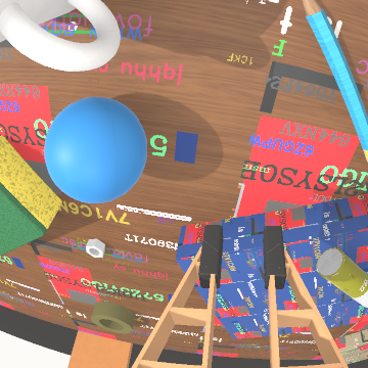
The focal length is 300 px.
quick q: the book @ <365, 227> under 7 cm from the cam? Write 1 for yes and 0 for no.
0

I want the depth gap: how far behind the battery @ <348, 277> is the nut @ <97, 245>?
9.1 cm.

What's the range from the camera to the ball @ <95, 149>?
13.2 cm.

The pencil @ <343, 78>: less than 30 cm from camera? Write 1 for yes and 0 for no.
1

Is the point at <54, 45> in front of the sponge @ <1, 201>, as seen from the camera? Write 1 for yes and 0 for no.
1

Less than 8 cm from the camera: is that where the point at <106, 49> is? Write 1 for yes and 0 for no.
0

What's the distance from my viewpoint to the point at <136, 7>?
13.4 cm.

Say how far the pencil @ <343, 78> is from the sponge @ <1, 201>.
22.9 cm.

